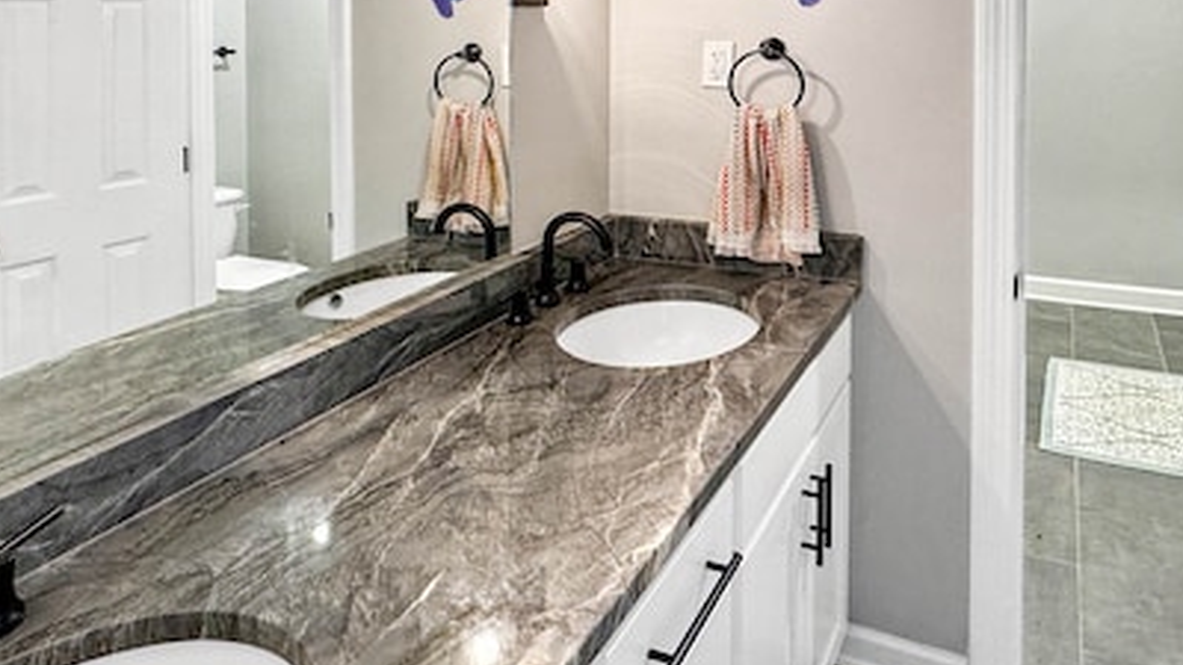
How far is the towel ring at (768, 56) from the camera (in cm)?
231.8
